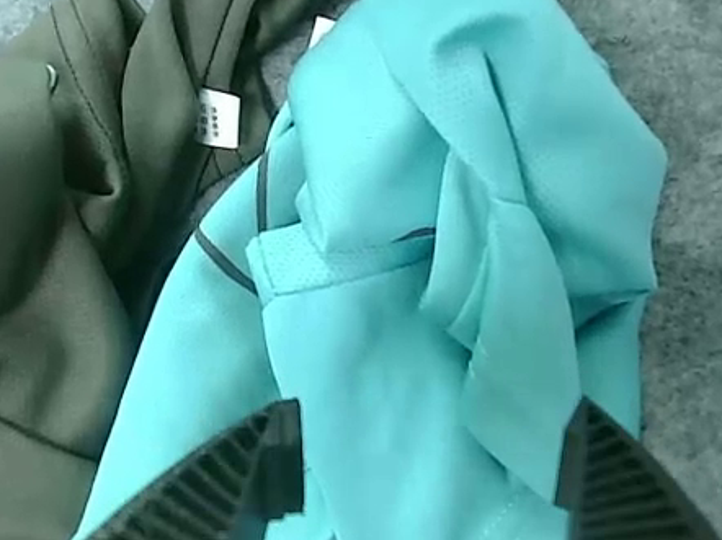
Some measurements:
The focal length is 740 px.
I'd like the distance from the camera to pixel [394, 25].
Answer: 156 millimetres
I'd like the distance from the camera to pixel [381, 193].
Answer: 161 millimetres
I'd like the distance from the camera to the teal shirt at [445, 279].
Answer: 161 millimetres
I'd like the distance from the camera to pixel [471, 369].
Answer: 165 millimetres
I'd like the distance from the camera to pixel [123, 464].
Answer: 175 millimetres
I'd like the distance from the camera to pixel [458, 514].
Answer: 179 millimetres
